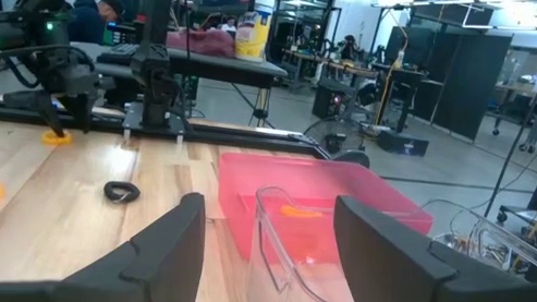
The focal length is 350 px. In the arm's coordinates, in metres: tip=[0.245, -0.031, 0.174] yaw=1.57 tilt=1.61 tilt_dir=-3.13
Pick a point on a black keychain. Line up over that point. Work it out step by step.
Black keychain: at (123, 192)
Going straight down, the gripper lands: below the image
Gap right in the image ≈ -0.142 m
Gap up in the image ≈ 0.355 m
Image right, in the arm's axes = (cos(yaw), sin(yaw)) = (cos(1.57), sin(1.57)) = (0.001, 1.000)
Image up, in the arm's axes = (-sin(yaw), cos(yaw)) = (-1.000, 0.001)
Move = gap right × image right + gap up × image up = -0.142 × (0.001, 1.000) + 0.355 × (-1.000, 0.001) = (-0.355, -0.142) m
New position = tip + move = (0.245, -0.031) + (-0.355, -0.142) = (-0.110, -0.173) m
Distance to move = √((-0.355)² + (-0.142)²) = 0.382 m
Already lined up (within 0.02 m)? 0.382 ≥ 0.02, so no
